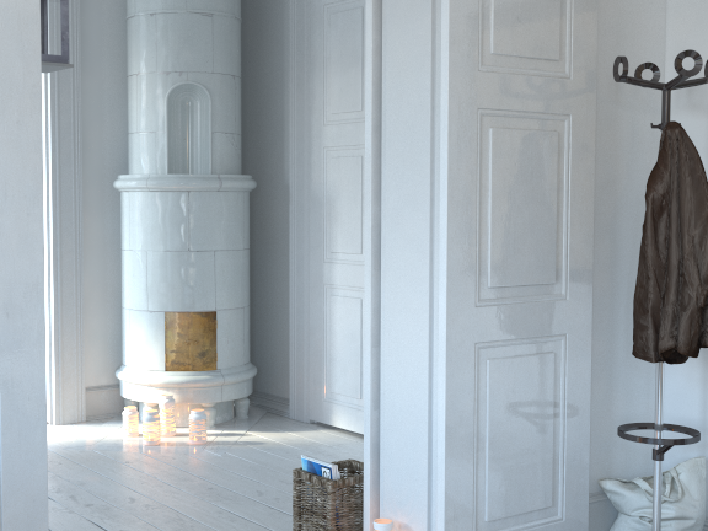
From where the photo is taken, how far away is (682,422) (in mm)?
4021

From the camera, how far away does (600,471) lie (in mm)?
3921

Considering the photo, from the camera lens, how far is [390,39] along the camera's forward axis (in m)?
3.48

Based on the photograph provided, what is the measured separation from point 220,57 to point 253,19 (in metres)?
0.69

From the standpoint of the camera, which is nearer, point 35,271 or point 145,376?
point 35,271

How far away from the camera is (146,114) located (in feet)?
18.6

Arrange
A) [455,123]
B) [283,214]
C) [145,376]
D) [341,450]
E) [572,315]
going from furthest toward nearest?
[283,214] > [145,376] > [341,450] > [572,315] > [455,123]

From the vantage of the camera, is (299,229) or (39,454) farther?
(299,229)

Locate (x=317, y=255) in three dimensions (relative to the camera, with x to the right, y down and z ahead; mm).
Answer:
(-195, -55, 5801)

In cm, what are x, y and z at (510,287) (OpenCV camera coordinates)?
(49, 7, 348)

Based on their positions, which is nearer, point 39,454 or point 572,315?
point 39,454

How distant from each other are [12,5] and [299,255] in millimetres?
3565

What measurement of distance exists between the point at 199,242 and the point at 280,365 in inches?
38.5

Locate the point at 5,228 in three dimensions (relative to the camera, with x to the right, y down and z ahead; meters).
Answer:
(-0.79, -0.09, 2.44)

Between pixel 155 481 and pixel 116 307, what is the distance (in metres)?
1.61

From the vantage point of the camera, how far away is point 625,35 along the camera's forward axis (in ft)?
12.7

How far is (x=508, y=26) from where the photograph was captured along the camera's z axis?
3.41 meters

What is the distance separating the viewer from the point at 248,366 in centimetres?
593

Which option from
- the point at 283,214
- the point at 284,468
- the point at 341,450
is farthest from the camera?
the point at 283,214

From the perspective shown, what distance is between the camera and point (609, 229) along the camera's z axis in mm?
3886

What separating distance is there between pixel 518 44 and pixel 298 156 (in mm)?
2595

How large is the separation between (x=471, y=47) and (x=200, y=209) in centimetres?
260

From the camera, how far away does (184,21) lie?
5.60 metres
